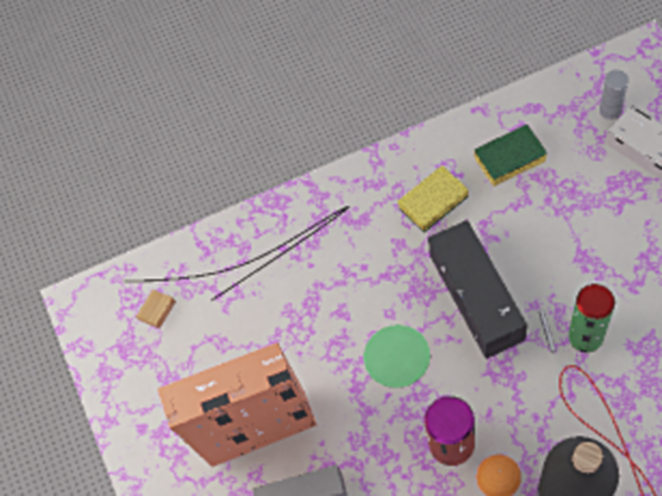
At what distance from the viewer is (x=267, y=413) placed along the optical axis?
123.0cm

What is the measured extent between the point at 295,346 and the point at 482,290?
0.292m

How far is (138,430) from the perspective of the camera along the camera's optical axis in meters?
1.374

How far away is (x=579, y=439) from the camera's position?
1025 mm

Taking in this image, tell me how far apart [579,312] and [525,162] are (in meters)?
0.324

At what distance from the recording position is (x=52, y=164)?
2482 millimetres

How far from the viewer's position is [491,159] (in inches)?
57.88

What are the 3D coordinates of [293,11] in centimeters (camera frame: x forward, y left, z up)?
(260.9, 9.4, 62.9)

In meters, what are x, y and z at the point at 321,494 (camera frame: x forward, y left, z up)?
(1.237, 0.014, -0.331)

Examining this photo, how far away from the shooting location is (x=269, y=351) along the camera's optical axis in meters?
1.187

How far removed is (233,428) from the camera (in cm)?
123.3

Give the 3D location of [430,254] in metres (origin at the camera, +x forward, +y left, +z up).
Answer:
(1.417, -0.152, -0.010)

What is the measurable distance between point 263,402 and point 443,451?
0.246m

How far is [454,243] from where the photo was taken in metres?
1.368

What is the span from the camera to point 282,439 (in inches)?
52.50
